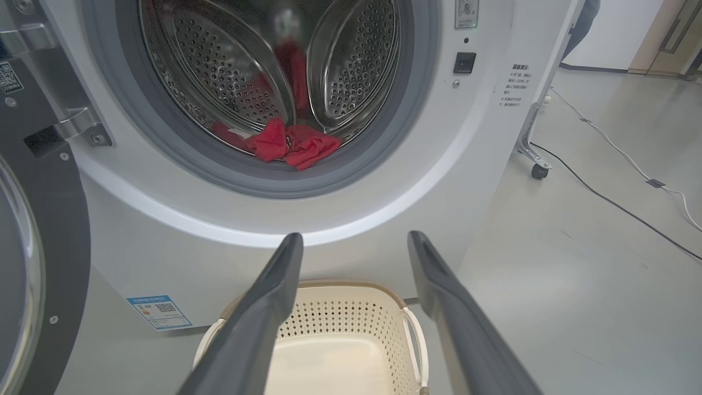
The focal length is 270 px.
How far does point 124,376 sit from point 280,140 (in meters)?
0.467

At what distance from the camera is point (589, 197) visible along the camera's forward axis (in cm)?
86.2

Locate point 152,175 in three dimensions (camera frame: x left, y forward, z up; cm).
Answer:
(22.3, 28.9, 2.0)

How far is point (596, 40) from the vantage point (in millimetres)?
2206

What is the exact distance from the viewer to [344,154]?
348 millimetres

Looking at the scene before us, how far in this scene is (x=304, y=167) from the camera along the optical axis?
35.6cm

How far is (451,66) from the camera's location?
27.1 cm

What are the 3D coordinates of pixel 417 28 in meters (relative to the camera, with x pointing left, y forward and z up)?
(-0.059, 0.241, 0.152)

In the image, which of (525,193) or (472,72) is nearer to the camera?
(472,72)

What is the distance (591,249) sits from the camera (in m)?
0.688

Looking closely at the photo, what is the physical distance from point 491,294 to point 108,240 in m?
0.669

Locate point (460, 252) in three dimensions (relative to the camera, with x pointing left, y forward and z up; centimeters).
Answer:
(-18.4, 45.3, -10.0)

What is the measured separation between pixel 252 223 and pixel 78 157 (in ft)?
0.629

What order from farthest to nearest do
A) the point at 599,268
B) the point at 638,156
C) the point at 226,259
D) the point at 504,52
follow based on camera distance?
the point at 638,156
the point at 599,268
the point at 226,259
the point at 504,52

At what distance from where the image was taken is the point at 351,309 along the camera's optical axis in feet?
1.463

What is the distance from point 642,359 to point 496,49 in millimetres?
646

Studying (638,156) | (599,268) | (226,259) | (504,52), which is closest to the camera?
(504,52)

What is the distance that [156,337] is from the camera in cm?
46.7

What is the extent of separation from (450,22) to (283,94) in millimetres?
414

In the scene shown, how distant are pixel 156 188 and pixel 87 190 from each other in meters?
0.062

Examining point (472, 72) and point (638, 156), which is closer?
point (472, 72)

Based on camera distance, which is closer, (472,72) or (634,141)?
(472,72)

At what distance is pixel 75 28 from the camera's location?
0.648ft
